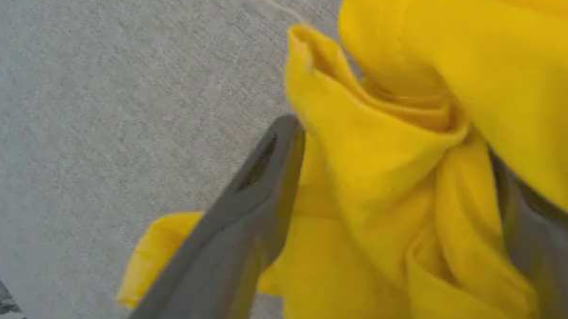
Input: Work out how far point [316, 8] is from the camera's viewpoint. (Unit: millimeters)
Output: 125
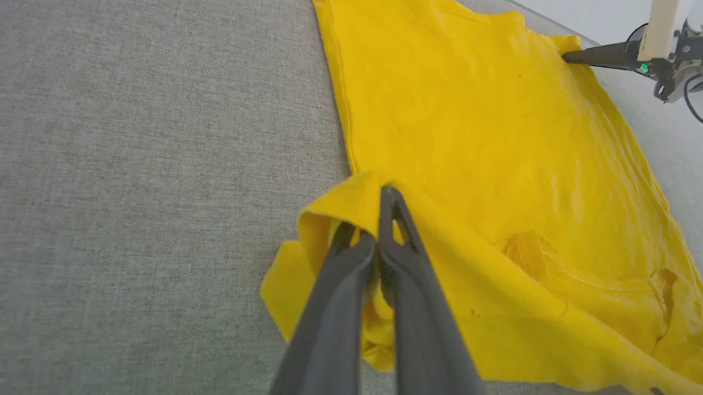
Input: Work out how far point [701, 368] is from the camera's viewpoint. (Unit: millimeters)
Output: 235
